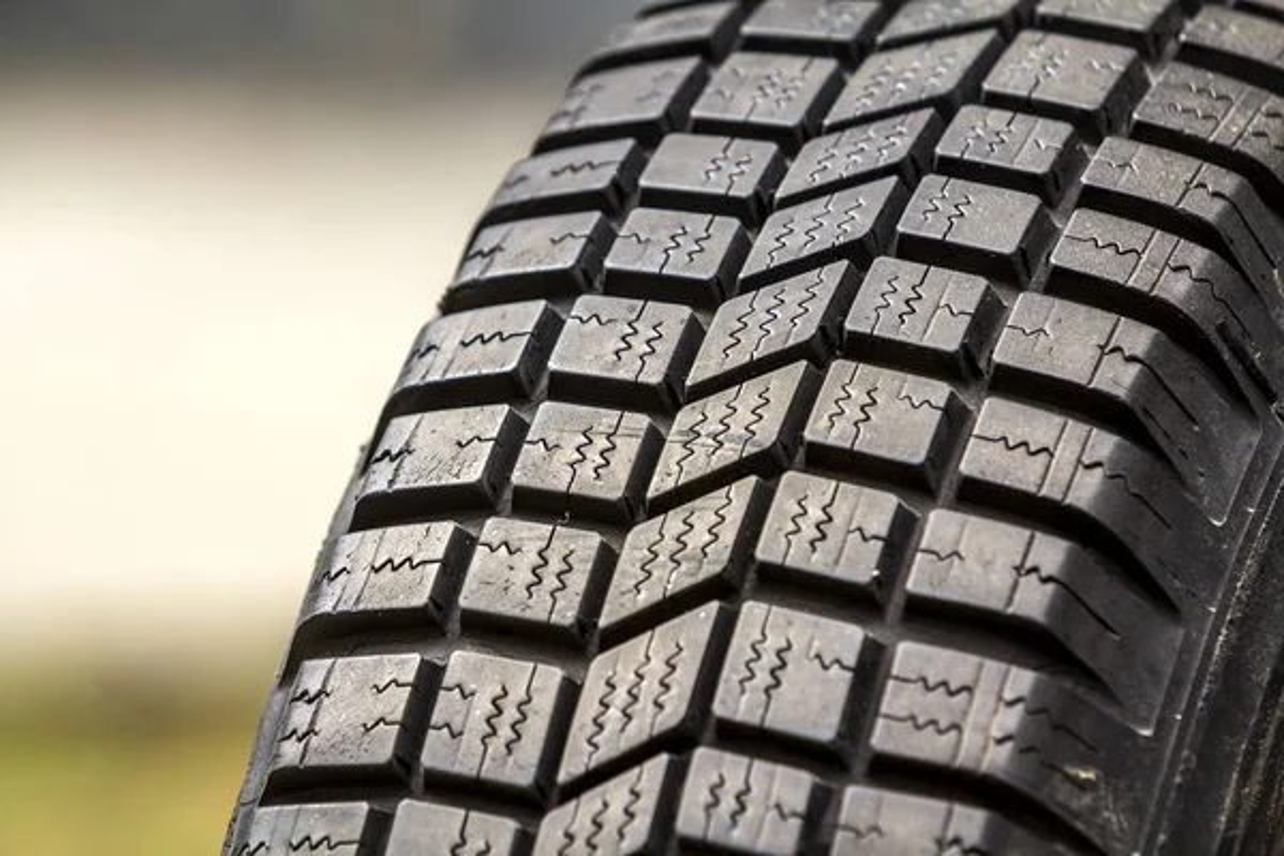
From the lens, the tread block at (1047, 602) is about 21.5 inches away.
